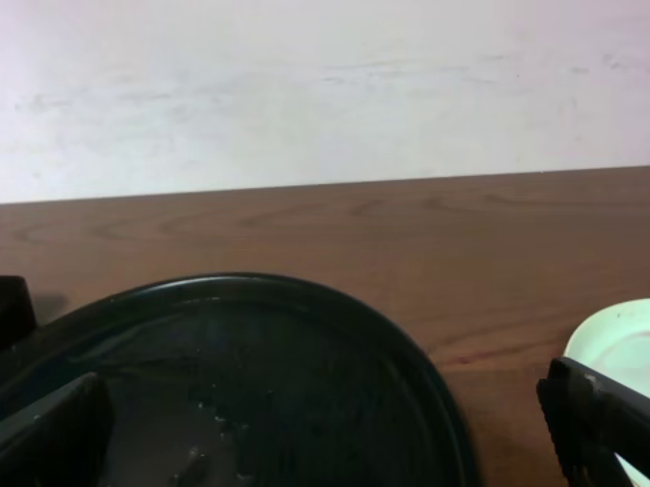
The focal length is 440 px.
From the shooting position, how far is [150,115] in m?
0.577

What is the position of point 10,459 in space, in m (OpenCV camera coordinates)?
(-0.048, 0.033, 0.065)

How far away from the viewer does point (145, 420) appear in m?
0.292

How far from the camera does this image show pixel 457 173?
0.599 meters

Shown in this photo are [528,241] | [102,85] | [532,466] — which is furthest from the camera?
[102,85]

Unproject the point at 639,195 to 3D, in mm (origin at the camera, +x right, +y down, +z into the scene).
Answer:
(365, -56, 513)

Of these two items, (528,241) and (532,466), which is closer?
(532,466)

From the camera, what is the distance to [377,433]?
0.892 feet

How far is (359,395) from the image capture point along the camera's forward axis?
11.69 inches

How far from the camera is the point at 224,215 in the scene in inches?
21.89

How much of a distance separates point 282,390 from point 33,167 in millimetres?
548

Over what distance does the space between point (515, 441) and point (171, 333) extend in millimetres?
266

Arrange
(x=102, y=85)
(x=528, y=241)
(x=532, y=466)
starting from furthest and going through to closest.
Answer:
(x=102, y=85)
(x=528, y=241)
(x=532, y=466)

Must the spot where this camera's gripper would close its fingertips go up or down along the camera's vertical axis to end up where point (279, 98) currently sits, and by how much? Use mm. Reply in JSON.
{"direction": "up", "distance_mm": 221}

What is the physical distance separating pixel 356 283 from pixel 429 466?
7.40 inches

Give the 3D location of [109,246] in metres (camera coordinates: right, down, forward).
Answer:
(-0.255, 0.004, 0.511)

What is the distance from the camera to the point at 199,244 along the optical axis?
19.68 inches

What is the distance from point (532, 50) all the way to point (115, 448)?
57.5 cm

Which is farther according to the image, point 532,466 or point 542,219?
point 542,219

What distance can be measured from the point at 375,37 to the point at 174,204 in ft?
1.109

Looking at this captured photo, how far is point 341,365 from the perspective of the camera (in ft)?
1.051

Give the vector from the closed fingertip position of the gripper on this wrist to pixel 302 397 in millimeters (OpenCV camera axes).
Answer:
(-13, 70, 204)

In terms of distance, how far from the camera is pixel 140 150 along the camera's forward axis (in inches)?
23.68

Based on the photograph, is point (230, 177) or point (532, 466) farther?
point (230, 177)

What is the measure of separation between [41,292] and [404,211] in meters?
0.406

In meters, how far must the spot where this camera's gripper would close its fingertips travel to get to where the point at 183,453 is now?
0.216

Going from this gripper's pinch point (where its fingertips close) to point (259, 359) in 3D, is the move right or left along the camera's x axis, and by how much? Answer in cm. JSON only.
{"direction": "left", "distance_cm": 4.8}
